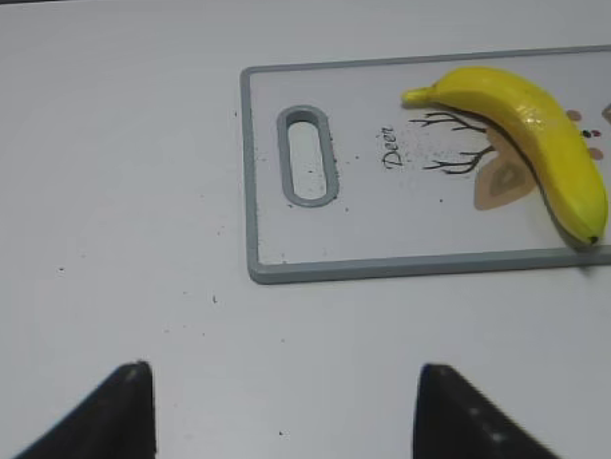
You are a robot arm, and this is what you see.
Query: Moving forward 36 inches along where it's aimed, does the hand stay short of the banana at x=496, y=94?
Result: no
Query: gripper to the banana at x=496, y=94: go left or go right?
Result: right
